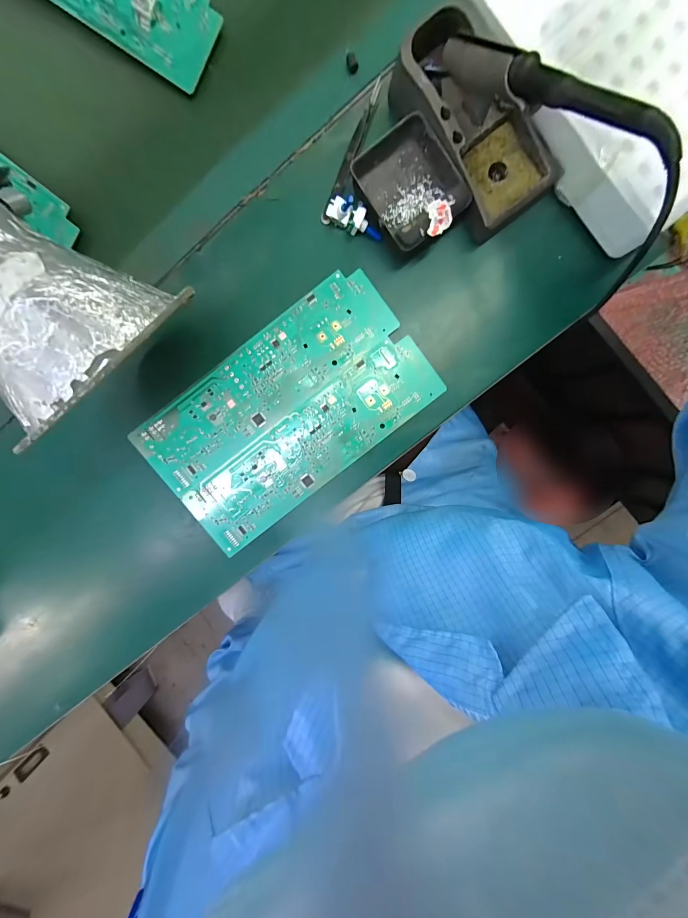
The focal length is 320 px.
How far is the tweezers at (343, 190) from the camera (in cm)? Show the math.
Opposite edges: (380, 74), (365, 233)
True span across the line of sight ≈ 15.3 cm
Apparent span = √((380 - 365)² + (233 - 74)²) = 160 px
Distance = focal length × true span / apparent span = 320 × 15.3 / 160 = 30.6 cm
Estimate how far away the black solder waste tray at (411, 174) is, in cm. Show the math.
Opposite edges: (390, 130), (452, 220)
True span across the line of sight ≈ 10.2 cm
Apparent span = √((452 - 390)² + (220 - 130)²) = 109 px
Distance = focal length × true span / apparent span = 320 × 10.2 / 109 = 29.9 cm
